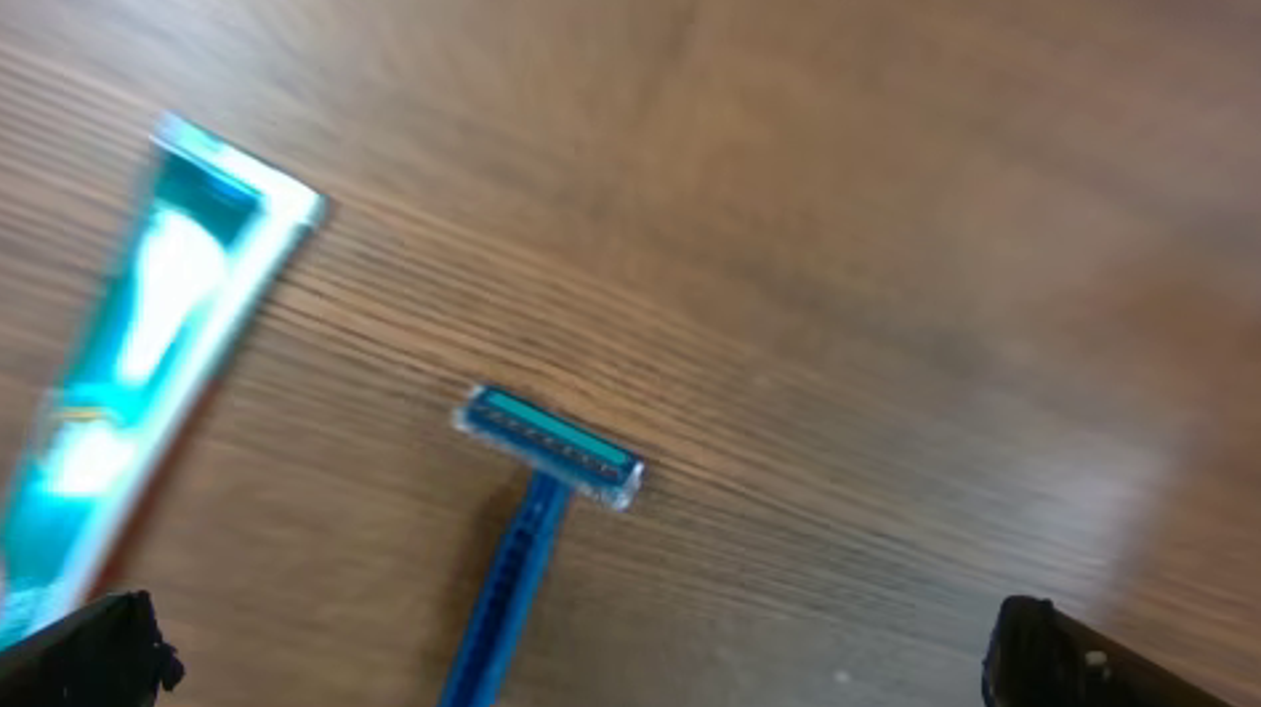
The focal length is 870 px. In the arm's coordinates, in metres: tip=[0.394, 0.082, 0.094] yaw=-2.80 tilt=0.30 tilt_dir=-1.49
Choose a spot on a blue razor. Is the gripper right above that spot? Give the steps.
Blue razor: at (583, 463)
Where the gripper would land: (534, 404)
Error right in the picture ≈ 0.011 m
Error up in the picture ≈ -0.014 m
Picture right, in the arm's axes = (cos(yaw), sin(yaw)) = (cos(-2.80), sin(-2.80)) = (-0.942, -0.335)
Picture up, in the arm's axes = (-sin(yaw), cos(yaw)) = (0.335, -0.942)
Move = error right × picture right + error up × picture up = 0.011 × (-0.942, -0.335) + (-0.014) × (0.335, -0.942) = (-0.015, 0.010) m
New position = tip + move = (0.394, 0.082) + (-0.015, 0.010) = (0.379, 0.092) m
Length of the move = √((-0.015)² + 0.010²) = 0.018 m
Lined up (within 0.02 m)? 0.018 < 0.02, so yes
